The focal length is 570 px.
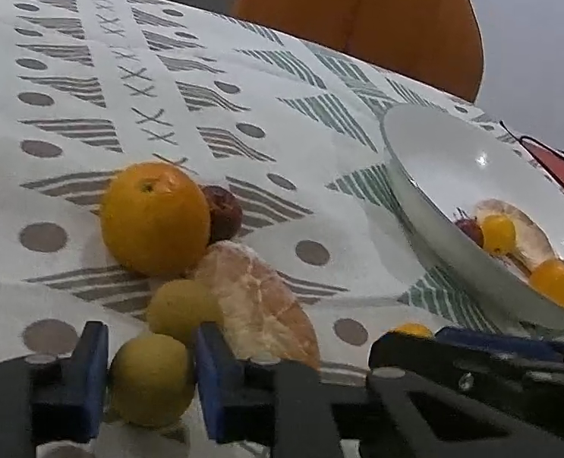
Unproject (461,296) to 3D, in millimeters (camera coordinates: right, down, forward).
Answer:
(99, 37, 297)

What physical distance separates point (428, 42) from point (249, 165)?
2.255 ft

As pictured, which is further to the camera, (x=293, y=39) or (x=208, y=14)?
(x=293, y=39)

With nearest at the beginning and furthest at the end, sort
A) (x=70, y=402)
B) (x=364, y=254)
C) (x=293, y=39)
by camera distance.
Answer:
(x=70, y=402), (x=364, y=254), (x=293, y=39)

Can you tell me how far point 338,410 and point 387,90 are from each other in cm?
47.2

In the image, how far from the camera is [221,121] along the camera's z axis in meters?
0.31

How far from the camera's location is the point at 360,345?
23.4 centimetres

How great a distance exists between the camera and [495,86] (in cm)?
125.9

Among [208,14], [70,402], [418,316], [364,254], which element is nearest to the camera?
[70,402]

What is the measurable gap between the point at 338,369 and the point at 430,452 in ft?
0.48

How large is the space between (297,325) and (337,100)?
0.27 m

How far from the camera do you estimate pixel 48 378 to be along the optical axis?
3.82 inches

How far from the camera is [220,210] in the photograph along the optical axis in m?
0.23

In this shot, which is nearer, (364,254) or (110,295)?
(110,295)

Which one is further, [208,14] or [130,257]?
[208,14]

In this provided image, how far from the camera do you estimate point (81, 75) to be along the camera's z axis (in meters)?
0.30

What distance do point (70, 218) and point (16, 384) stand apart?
13.4 centimetres

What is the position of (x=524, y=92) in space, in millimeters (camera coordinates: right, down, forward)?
(566, -294, 1178)

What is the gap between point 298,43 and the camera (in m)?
0.53

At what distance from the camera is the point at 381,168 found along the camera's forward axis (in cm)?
36.9

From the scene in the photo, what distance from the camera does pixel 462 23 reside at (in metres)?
0.86

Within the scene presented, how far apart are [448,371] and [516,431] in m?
0.09

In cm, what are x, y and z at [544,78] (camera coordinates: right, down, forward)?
(59.8, -31.5, 112.8)
